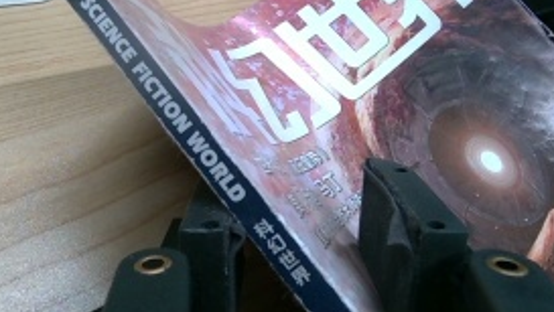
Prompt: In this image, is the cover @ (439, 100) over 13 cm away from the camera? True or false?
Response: true

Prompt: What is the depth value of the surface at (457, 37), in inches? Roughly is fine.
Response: 7

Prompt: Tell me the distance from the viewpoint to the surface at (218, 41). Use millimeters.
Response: 162

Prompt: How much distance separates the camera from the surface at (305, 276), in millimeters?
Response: 73

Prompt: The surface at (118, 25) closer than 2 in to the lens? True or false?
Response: false

